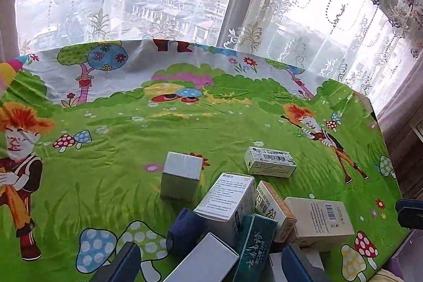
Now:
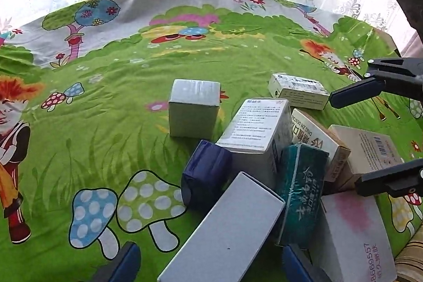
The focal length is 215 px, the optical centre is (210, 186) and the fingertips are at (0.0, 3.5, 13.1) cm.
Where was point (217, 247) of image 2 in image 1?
out of view
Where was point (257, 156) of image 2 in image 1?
[222, 222]
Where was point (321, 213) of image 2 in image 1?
[268, 266]
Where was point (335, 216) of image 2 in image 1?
[279, 267]
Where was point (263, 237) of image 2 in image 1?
[221, 278]
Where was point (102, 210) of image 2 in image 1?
[104, 246]
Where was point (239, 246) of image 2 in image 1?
out of view
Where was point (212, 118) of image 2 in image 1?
[194, 186]
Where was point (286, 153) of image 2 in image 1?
[245, 220]
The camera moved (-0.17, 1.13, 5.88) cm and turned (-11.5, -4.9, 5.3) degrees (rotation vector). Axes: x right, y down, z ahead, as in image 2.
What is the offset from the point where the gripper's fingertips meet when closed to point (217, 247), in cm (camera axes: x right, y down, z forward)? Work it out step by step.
Match in image 1: out of view, so can't triangulate
Depth ≈ 11.1 cm
Right of the camera = (x - centre x) * depth / focal length = (217 - 210) * 11.1 / 215 = 0.4 cm
Down from the camera = (y - centre y) * depth / focal length = (247 - 186) * 11.1 / 215 = 3.1 cm
Offset = (right, down, depth) - fingertips = (0.4, 3.1, 11.1) - (0.0, 3.5, 13.1) = (0.4, -0.4, -2.0) cm
Between the fingers? yes
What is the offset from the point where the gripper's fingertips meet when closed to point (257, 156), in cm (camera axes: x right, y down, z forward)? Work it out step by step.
Match in image 1: (222, 222)
Lens distortion: small
With the camera's turn undone = (222, 222) rotated by (11.5, 4.9, -5.3) degrees = (242, 177)
Shift in y = 177 - 156 = 21 px
Pixels from centre = 177 - 186 = -9 px
Depth = (focal length * move down - pixels from centre * move ahead) / shift = (215 * 1.13 - (-9) * 5.88) / 21 = (242.95 - (-52.92)) / 21 = 295.87 / 21 = 14.1 cm
Right of the camera ≈ 3.2 cm
Down from the camera ≈ -2.1 cm
Offset = (right, down, depth) - fingertips = (3.2, -2.1, 14.1) - (0.0, 3.5, 13.1) = (3.2, -5.6, 1.0) cm
Between the fingers? no
